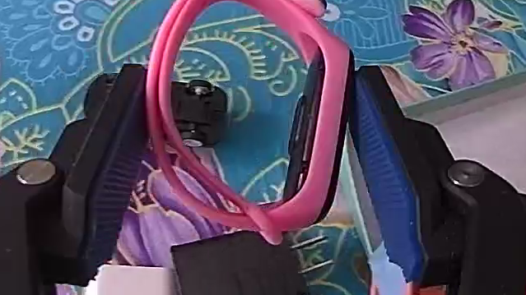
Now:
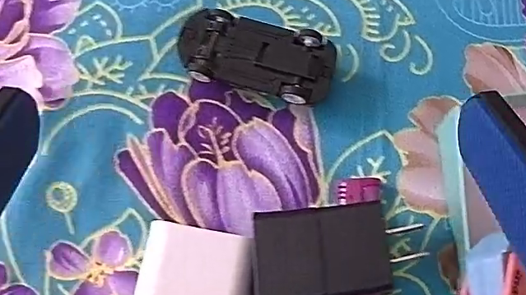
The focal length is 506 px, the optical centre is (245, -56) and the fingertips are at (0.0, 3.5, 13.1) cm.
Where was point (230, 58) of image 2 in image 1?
[133, 114]
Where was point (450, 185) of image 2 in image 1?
[349, 197]
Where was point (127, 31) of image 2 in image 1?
[40, 103]
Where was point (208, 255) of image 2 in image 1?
[139, 288]
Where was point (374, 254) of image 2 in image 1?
[285, 267]
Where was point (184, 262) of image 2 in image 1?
out of view
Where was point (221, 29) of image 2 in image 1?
[116, 91]
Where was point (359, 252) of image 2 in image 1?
[269, 267]
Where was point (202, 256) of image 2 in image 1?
[134, 290]
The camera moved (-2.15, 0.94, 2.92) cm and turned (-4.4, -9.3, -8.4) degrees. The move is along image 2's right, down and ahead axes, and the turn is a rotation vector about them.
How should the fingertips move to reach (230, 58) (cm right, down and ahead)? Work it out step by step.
In image 1: (133, 114)
Lens distortion: too large to triangulate
Depth by eye ≈ 22.7 cm
Right of the camera = (x − centre x) × depth / focal length = (230 − 245) × 22.7 / 506 = -0.7 cm
Down from the camera = (y − centre y) × depth / focal length = (58 − (-56)) × 22.7 / 506 = 5.1 cm
Offset = (right, down, depth) − fingertips = (-0.7, 5.1, 22.7) − (0.0, 3.5, 13.1) = (-0.7, 1.6, 9.6) cm
Between the fingers? no
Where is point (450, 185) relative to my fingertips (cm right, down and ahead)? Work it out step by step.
In image 1: (349, 197)
Lens distortion: too large to triangulate
Depth by eye ≈ 19.3 cm
Right of the camera ≈ 9.1 cm
Down from the camera ≈ 10.7 cm
Offset = (right, down, depth) − fingertips = (9.1, 10.7, 19.3) − (0.0, 3.5, 13.1) = (9.1, 7.2, 6.2) cm
Between the fingers? no
